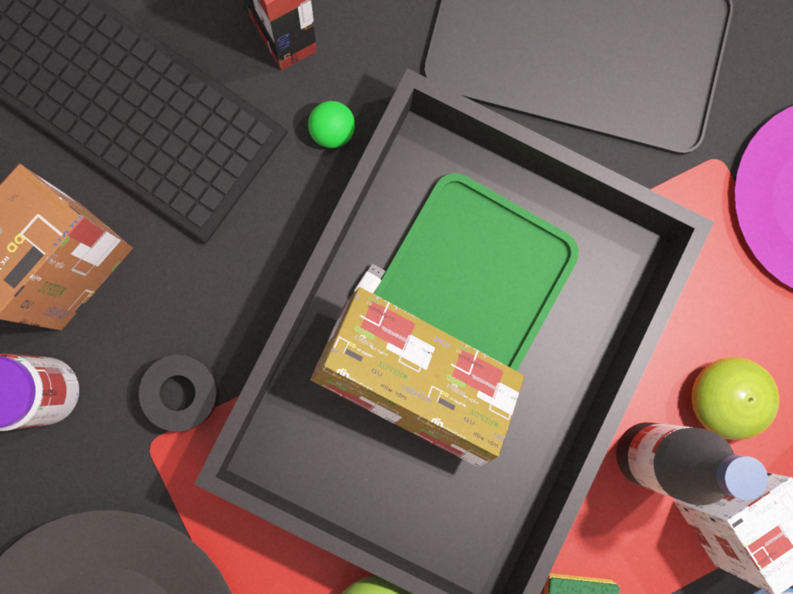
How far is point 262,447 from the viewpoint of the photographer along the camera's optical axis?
2.958 ft

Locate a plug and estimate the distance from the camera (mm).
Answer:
(371, 278), 904 mm

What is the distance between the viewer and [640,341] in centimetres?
85.8

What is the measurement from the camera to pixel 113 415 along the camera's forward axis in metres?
0.903

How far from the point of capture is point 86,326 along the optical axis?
0.909 meters

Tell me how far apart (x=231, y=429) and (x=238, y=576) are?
155 mm

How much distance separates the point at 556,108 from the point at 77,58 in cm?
44.8

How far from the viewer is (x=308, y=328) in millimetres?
913

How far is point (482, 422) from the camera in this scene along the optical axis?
0.839m

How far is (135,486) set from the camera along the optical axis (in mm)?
898

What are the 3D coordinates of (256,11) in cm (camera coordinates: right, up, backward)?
(-12.1, 24.8, -86.0)

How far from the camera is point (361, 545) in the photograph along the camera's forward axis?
849mm

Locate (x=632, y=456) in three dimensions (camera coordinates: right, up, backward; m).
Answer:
(0.206, -0.140, -0.865)

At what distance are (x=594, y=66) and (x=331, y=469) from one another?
1.490 feet

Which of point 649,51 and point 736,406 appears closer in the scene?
point 736,406

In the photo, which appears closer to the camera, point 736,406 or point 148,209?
point 736,406

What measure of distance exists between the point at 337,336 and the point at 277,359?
69 mm
